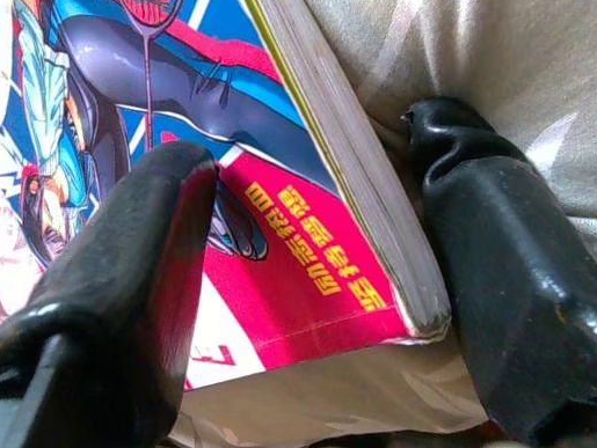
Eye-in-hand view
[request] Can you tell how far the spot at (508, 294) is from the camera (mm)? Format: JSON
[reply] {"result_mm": 62}
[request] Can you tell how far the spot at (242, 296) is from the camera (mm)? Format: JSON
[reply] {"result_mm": 114}
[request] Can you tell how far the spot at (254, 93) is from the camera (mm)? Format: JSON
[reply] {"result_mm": 89}
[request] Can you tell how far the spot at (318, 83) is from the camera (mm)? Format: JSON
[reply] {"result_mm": 83}
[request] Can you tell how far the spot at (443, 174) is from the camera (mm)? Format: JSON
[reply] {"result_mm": 80}
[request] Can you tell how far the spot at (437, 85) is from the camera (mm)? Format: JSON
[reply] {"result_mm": 85}
